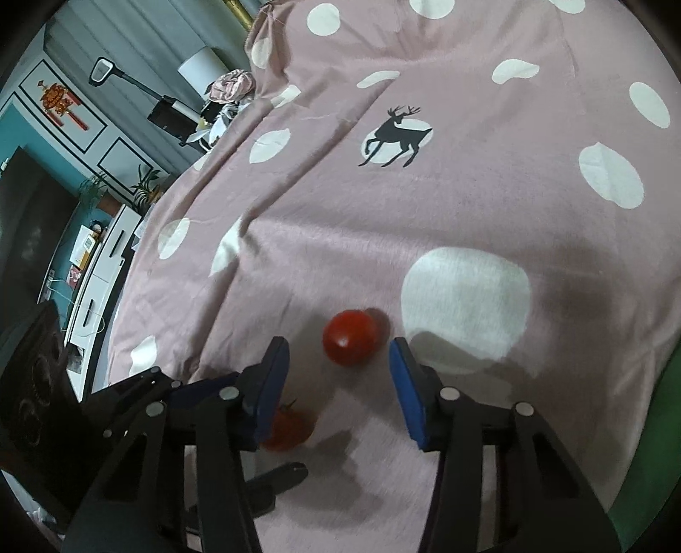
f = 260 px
The scene depth at the stemmed tomato at (287,430) is 124 mm.
The scene depth at pixel (136,281) is 323 mm.
The scene depth at pixel (525,229) is 127 mm.
The scene depth at pixel (398,232) is 142 mm.
The scene depth at pixel (328,455) is 122 mm.
The scene depth at pixel (192,228) is 306 mm.
In camera coordinates, pixel (392,231) has a depth of 145 mm.
The scene depth at pixel (498,259) is 103 mm.
